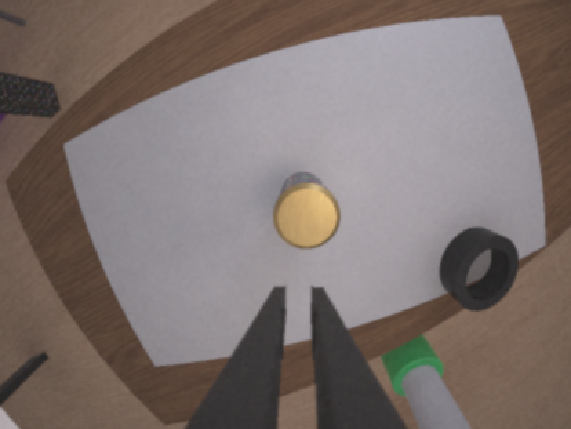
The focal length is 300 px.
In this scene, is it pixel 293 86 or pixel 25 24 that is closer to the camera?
pixel 293 86

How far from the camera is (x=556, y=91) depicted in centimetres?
30.6

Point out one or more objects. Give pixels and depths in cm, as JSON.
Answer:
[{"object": "can", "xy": [306, 211], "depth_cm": 22.5}]

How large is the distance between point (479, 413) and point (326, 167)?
92.92 inches

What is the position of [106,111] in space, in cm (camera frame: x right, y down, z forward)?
(-25.0, -13.9, 34.3)

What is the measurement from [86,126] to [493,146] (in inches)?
22.78

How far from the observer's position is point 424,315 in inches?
15.34

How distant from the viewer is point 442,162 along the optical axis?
0.342m

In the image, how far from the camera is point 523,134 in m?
0.326

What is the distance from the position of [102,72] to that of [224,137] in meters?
1.265

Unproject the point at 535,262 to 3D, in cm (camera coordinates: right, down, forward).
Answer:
(141.8, 30.0, 125.0)

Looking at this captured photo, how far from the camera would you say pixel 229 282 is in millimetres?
386

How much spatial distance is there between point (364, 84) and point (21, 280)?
7.348 ft

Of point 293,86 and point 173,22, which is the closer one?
point 293,86

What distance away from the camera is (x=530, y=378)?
145.0 centimetres

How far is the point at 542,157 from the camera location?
33.2 cm

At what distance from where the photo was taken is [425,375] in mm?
363
